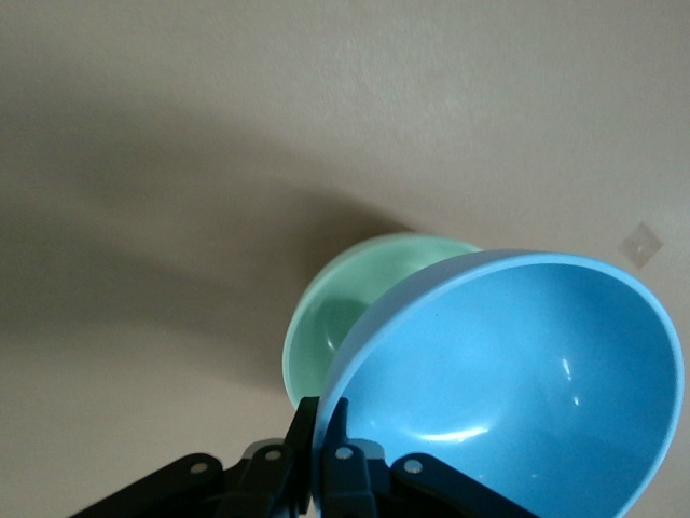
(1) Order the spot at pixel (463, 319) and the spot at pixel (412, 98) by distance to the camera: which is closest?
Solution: the spot at pixel (463, 319)
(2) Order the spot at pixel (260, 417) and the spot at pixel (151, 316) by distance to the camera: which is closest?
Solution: the spot at pixel (151, 316)
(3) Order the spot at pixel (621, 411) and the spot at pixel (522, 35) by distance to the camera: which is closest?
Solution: the spot at pixel (621, 411)
